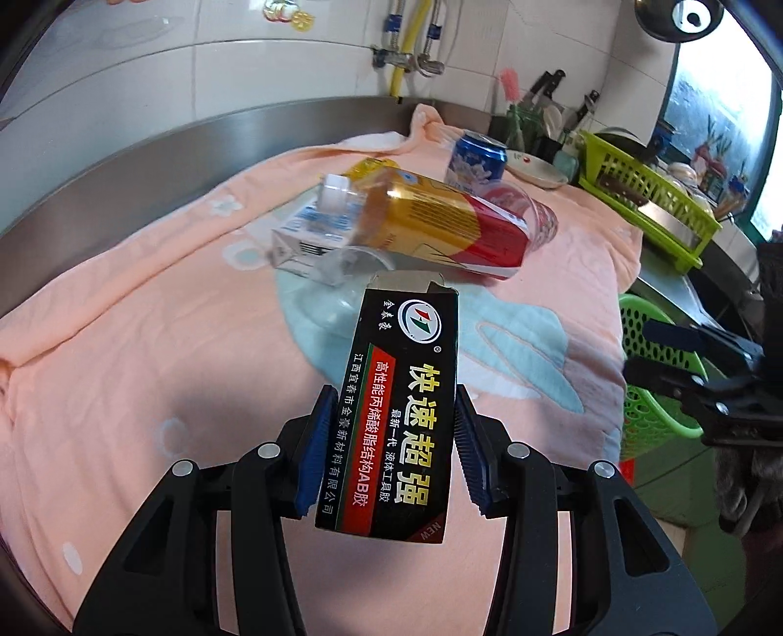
The black glue box less wide than 1 in?
Answer: No
Compute the norm of the vector from the black glue box at (399, 406) to the small white carton at (309, 235). No need to be exact.
Answer: Between the black glue box and the small white carton, the distance is 7 in.
So how far away from us is the pink towel in this picture? No need to be exact.
Answer: The camera sees the pink towel at a depth of 6 in.
Which lies at the greater depth: the black glue box or the small white carton?
Answer: Between the black glue box and the small white carton, the more distant from the lens is the small white carton.
